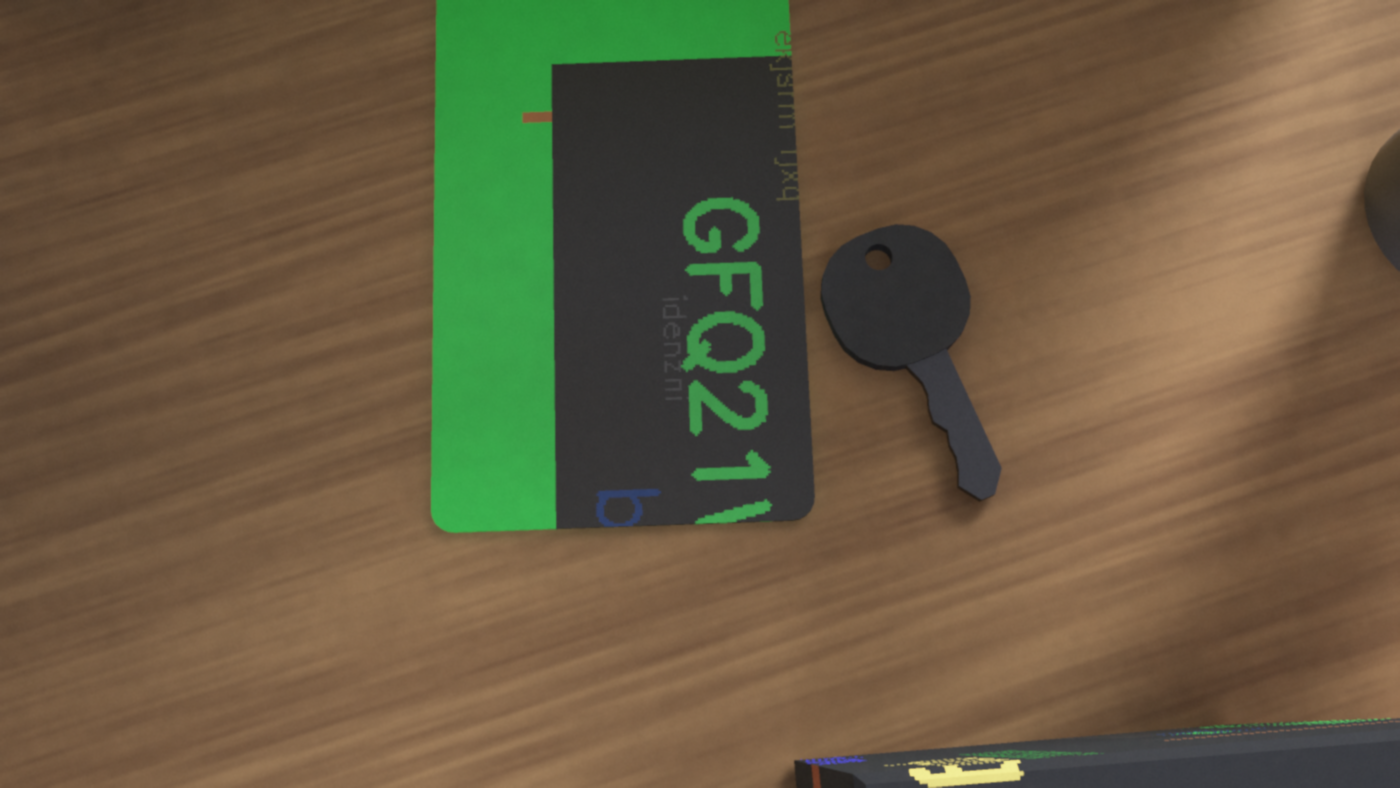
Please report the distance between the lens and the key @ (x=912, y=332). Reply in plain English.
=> About 8.1 inches from the camera.
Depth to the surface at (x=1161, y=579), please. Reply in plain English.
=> About 7.8 inches.
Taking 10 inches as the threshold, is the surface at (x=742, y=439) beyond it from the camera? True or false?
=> False.
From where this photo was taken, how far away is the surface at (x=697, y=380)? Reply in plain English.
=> It's roughly 8.1 inches from the lens.
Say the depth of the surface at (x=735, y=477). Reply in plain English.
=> That's 8.0 inches.
